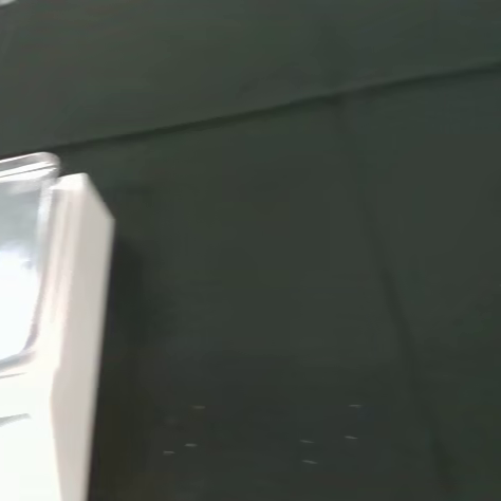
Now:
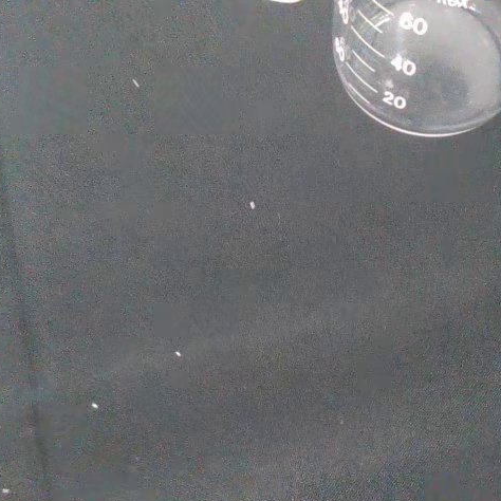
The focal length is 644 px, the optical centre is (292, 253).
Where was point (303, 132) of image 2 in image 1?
out of view
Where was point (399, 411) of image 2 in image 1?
out of view
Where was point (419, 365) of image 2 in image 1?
out of view
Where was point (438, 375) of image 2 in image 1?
out of view
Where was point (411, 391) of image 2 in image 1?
out of view
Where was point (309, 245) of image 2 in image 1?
out of view
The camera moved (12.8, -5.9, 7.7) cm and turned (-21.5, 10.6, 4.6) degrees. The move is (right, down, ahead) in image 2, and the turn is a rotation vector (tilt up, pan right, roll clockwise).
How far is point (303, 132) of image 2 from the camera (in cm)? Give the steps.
Match in image 1: out of view, so can't triangulate
Estimated depth ≈ 30.5 cm
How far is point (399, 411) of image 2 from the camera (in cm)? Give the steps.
Match in image 1: out of view, so can't triangulate
Estimated depth ≈ 26.6 cm
